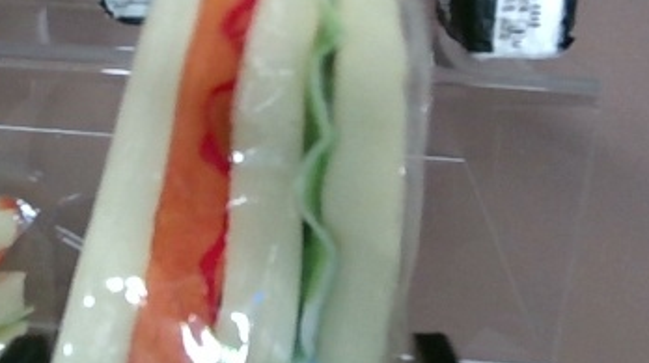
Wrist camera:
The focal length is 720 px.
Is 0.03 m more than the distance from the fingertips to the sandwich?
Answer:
No
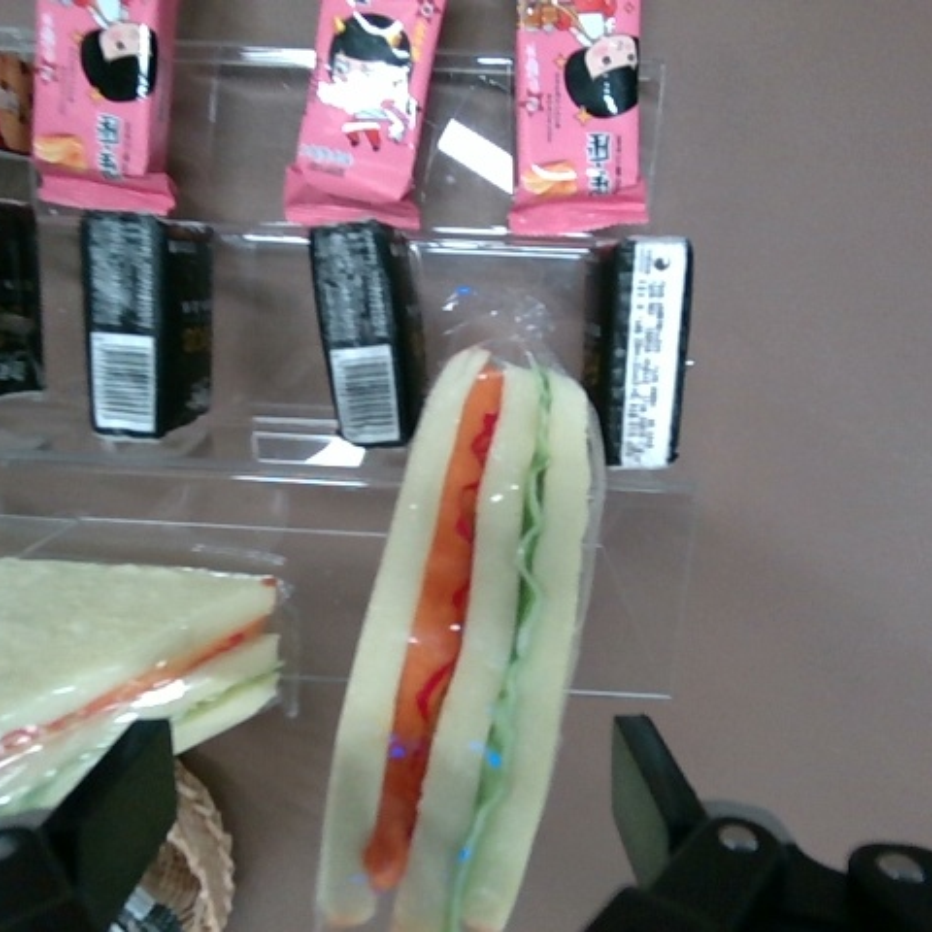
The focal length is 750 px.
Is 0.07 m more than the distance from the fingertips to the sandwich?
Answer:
Yes
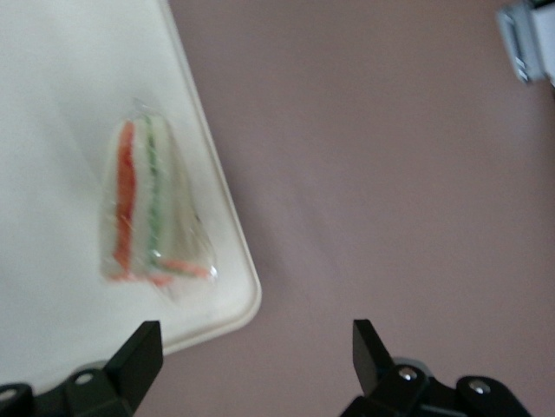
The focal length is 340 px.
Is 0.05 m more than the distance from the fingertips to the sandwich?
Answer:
No
